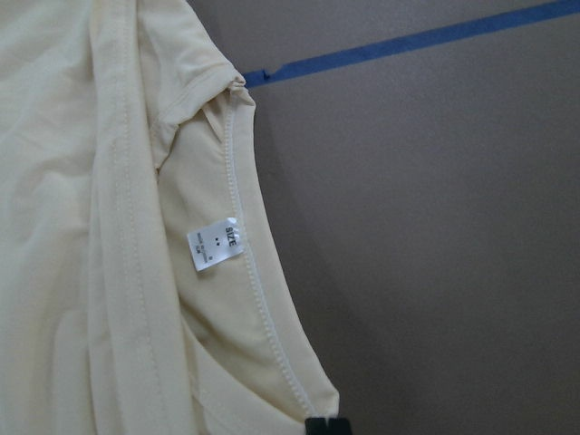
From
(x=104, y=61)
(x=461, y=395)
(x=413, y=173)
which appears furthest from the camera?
(x=104, y=61)

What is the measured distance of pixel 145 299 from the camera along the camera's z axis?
0.619 feet

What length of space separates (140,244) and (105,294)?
3.4 cm

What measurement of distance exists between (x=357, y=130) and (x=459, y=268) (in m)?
0.089

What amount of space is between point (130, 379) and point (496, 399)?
0.532ft

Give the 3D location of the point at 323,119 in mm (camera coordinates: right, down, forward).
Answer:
(18, -54, 233)

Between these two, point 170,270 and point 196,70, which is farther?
point 196,70

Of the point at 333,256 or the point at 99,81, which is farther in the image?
the point at 99,81

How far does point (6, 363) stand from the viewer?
0.210m

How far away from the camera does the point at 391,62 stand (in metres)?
0.236

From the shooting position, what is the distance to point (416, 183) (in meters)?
0.218

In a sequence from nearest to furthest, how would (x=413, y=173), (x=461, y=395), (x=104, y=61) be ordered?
(x=461, y=395) < (x=413, y=173) < (x=104, y=61)

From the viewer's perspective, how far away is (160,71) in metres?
0.241

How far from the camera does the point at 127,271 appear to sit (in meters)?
0.194

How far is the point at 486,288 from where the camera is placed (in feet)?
0.658

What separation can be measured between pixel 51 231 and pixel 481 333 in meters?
0.229

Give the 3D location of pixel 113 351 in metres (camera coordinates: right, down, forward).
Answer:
(-0.079, 0.060, 0.187)

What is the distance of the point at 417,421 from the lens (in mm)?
190

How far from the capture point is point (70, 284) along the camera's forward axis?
0.741ft

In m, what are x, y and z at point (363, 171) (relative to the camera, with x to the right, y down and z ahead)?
(0.039, -0.024, 0.223)

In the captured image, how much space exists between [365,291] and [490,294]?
2.31 inches

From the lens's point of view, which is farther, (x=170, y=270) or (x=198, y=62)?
(x=198, y=62)
